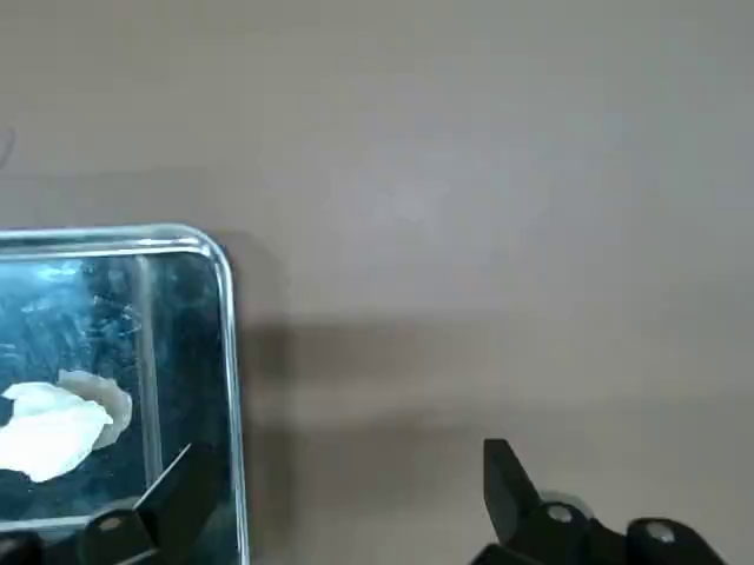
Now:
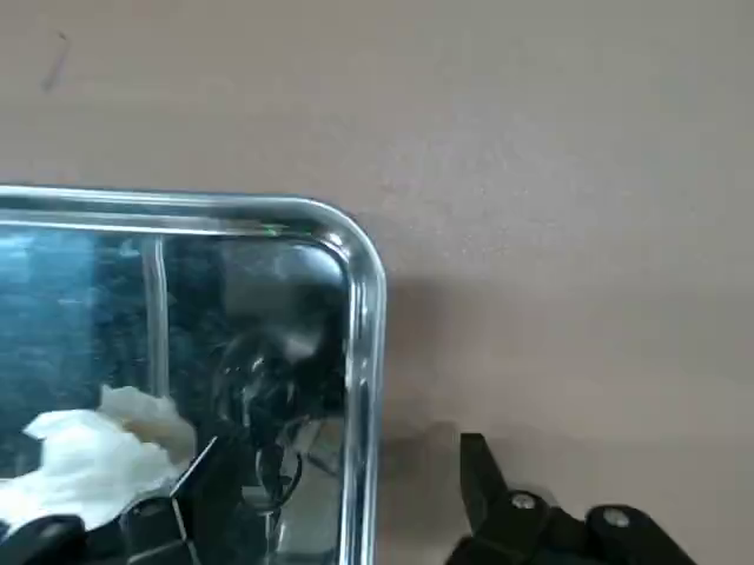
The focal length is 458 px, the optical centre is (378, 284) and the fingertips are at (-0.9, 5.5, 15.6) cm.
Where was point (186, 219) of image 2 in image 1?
[101, 245]
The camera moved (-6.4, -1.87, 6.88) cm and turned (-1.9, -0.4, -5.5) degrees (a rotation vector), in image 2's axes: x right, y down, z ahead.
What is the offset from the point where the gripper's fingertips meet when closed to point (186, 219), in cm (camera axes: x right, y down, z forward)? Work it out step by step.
Same point in image 1: (101, 245)
Lens distortion: small
Without the rotation = (101, 245) rotated by (1.9, 0.4, 5.5) degrees = (110, 204)
Parallax in x = 110 − 186 = -76 px
Pixels from centre = 110 − 378 = -268 px
Depth = (focal length × move right − pixels from centre × move ahead) ÷ parallax = (458 × (-6.4) − (-268) × 6.88) ÷ (-76) = (-2931.2 − (-1843.84)) ÷ (-76) = -1087.36 ÷ (-76) = 14.3 cm
Right of the camera = (x − centre x) × depth ÷ focal length = (186 − 378) × 14.3 ÷ 458 = -6.0 cm
Down from the camera = (y − centre y) × depth ÷ focal length = (219 − 284) × 14.3 ÷ 458 = -2.0 cm
From the fingertips = (right, down, depth) − fingertips = (-6.0, -2.0, 14.3) − (-0.9, 5.5, 15.6) = (-5.1, -7.5, -1.3) cm
Is that point where the fingertips would close? no
